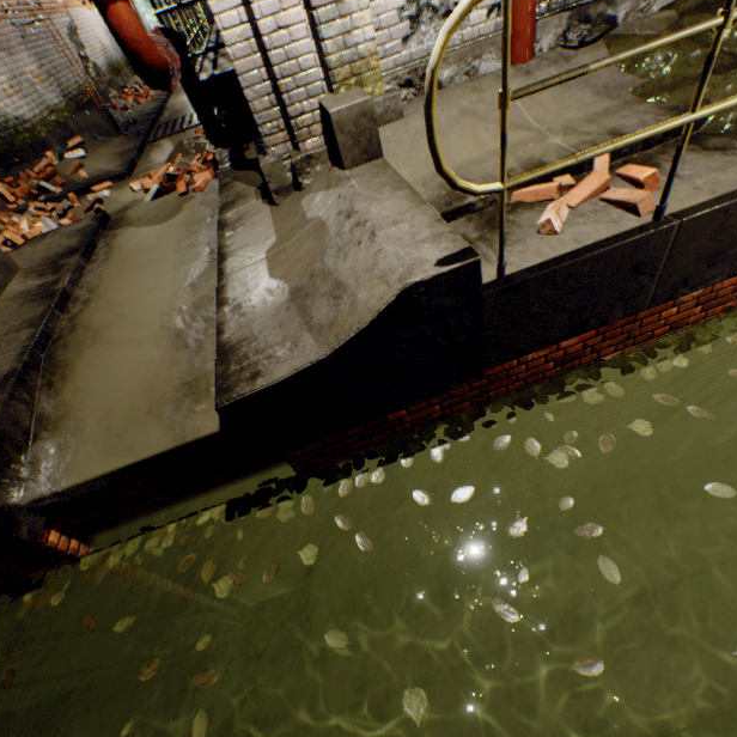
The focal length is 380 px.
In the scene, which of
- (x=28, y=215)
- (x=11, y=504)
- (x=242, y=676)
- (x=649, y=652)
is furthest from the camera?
(x=28, y=215)

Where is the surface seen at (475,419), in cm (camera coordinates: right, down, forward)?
(86, 40, 307)

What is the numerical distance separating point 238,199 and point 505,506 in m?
4.91

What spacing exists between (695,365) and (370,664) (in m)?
5.22

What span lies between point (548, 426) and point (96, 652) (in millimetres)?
5783

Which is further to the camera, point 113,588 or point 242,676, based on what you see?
point 242,676

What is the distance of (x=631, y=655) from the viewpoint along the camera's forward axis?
15.7 ft

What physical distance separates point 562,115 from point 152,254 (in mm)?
4190

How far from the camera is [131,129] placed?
8506mm

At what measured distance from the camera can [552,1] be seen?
3249 mm

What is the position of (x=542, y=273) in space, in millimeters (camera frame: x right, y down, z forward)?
(1014, -556, 2227)

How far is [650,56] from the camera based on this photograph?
3101 mm

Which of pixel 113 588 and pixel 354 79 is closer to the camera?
pixel 354 79

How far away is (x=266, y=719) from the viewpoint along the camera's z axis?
5014 millimetres

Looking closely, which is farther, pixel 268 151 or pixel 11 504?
pixel 268 151

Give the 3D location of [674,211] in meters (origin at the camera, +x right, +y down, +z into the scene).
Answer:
(1.84, -0.95, 2.30)

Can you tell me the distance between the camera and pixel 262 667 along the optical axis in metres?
5.23

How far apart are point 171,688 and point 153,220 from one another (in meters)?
6.24

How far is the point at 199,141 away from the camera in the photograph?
6.42 meters

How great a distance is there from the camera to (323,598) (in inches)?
208

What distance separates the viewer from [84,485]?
2.70 m

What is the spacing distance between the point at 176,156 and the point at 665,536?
367 inches

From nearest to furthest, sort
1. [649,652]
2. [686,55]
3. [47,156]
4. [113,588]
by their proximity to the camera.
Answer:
[686,55], [113,588], [649,652], [47,156]
